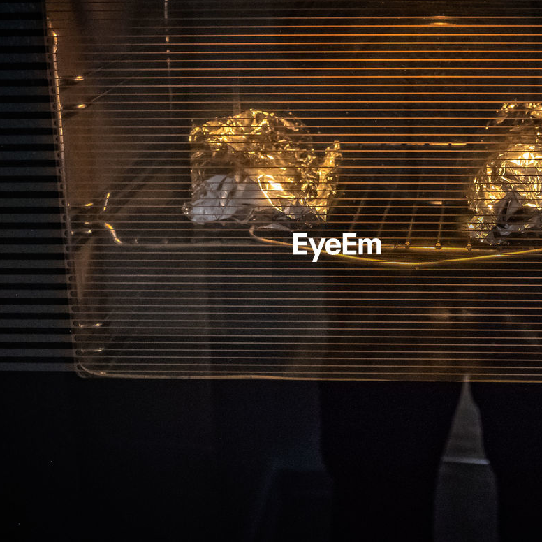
How wide is the crumpled aluminum foil at <259, 172>, so I know how far to open the claw (cm)? Round it. Answer: 9 centimetres.
Looking at this photo, what's the depth of the oven interior at <421, 173> (cm)? Round it. Answer: 76 centimetres.
Measure how far the crumpled aluminum foil at <259, 172> and the oven interior at <421, 173> are from each other. Report lengths in cm. Round it. Answer: 11 centimetres.
